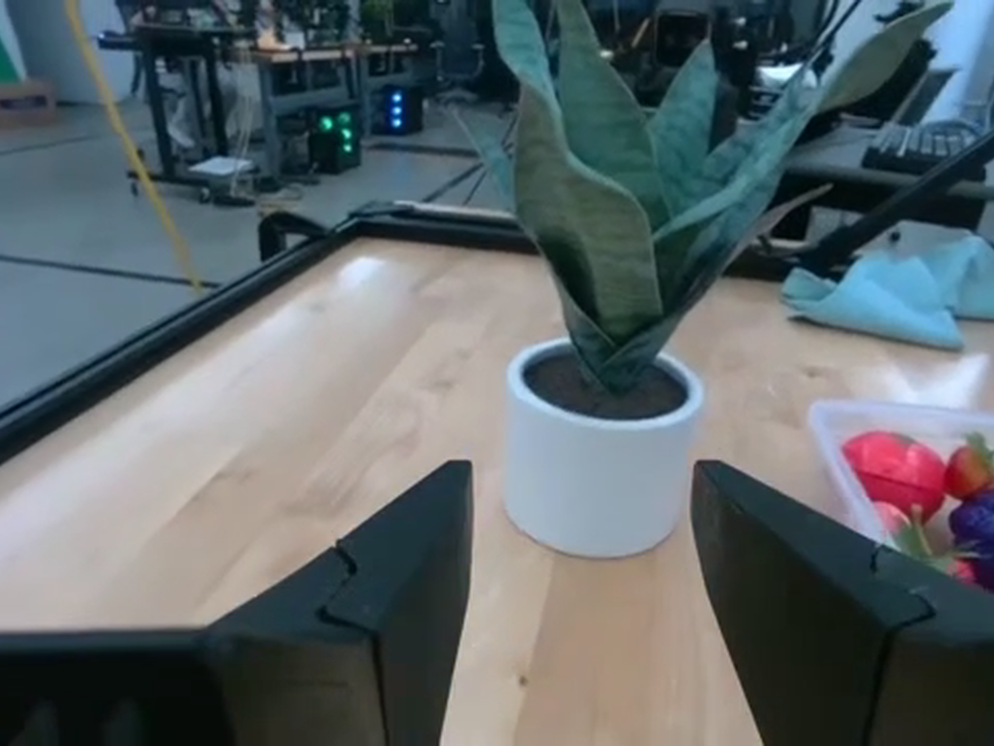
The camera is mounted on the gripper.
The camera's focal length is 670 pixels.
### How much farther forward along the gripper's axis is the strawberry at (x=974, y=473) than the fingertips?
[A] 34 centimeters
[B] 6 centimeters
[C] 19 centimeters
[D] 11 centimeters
C

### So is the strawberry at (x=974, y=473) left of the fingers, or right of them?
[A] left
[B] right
B

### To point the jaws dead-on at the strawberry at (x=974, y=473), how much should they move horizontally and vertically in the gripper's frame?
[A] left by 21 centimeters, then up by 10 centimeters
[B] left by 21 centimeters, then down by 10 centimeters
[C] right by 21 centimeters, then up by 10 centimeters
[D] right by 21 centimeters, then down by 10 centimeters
D

